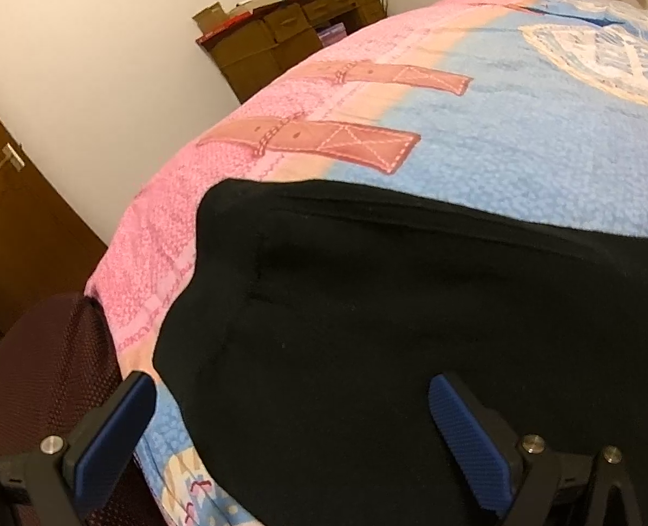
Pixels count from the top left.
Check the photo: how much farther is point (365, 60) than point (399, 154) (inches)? 5 in
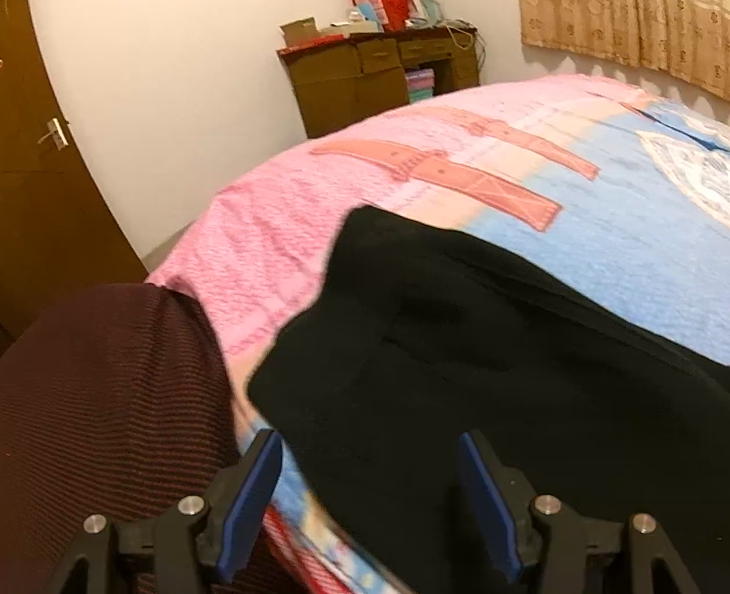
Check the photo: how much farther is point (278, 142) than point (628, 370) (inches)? 71 in
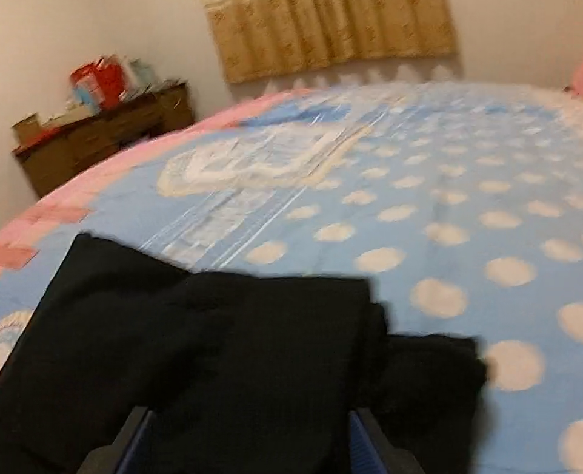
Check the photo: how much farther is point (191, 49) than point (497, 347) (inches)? 90 in
